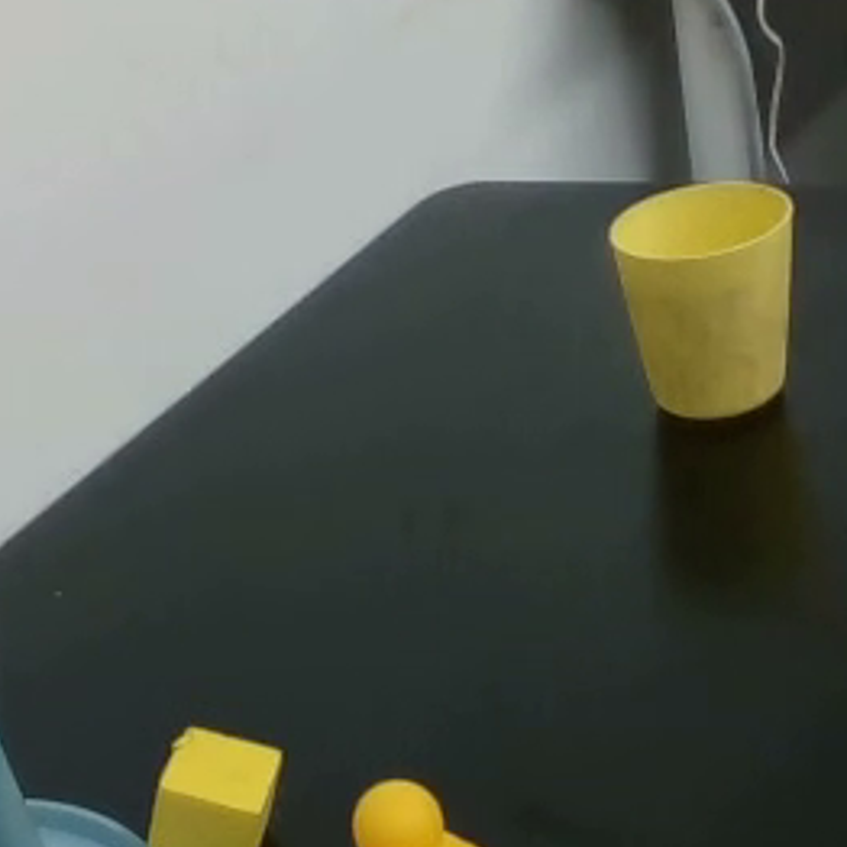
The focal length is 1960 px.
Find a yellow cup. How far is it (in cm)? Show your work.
Position in the image: (703, 250)
Edges: (701, 185), (701, 418)
Span in the image = 418 - 185 = 233 px
True span ~ 10.8 cm
Depth = focal length * true span / span in the image = 1960 * 10.8 / 233 = 90.8 cm
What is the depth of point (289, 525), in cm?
88.7
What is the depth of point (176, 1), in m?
0.994
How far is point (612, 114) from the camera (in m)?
1.438
